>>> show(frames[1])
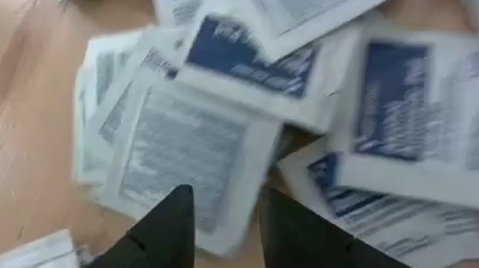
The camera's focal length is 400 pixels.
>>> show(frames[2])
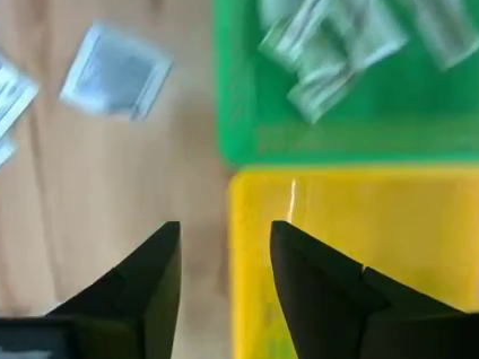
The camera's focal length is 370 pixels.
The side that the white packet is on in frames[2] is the left.
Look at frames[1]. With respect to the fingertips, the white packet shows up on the right side of the frame.
